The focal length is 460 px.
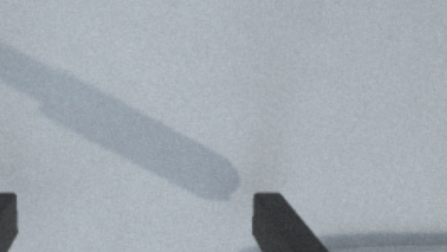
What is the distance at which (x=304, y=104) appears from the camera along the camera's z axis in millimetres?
144

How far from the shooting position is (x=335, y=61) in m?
0.143

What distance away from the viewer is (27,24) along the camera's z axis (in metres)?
0.125

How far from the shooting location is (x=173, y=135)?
0.140 metres

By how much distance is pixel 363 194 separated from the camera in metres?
0.154
